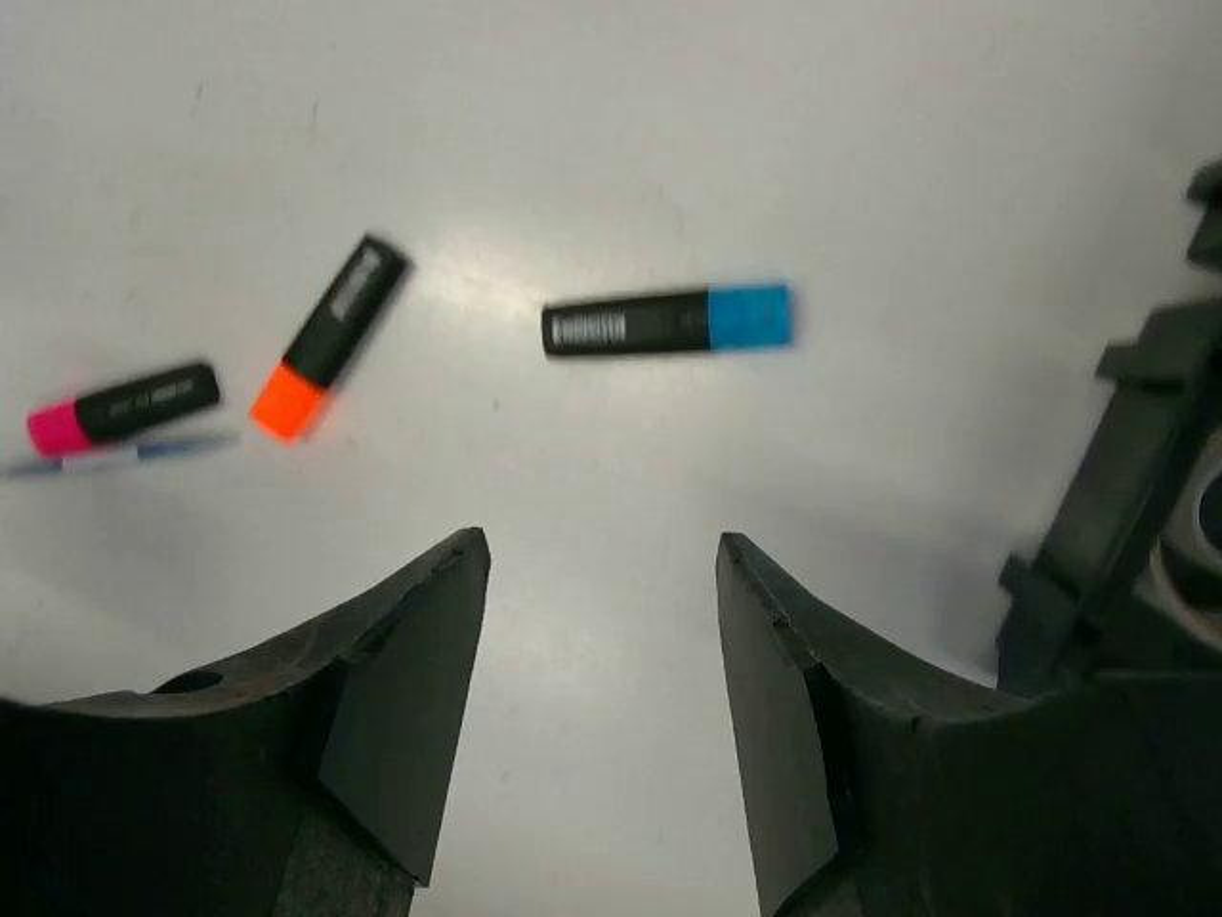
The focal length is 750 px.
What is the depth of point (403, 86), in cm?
33.6
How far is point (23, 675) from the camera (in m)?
0.415
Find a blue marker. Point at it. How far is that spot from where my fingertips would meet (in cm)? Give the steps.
Where the fingertips would meet: at (598, 549), depth ≈ 14.9 cm
Blue marker: at (718, 316), depth ≈ 30.3 cm
Ahead = object depth − fingertip depth = 30.3 − 14.9 = 15.4 cm
Right of the fingertips ≈ 4.2 cm
Down from the fingertips ≈ -7.4 cm
Straight-line distance = √(ahead² + right² + down²) = √(15.4² + 4.2² + (-7.4)²) = 17.6 cm
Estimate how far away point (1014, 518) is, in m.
0.301
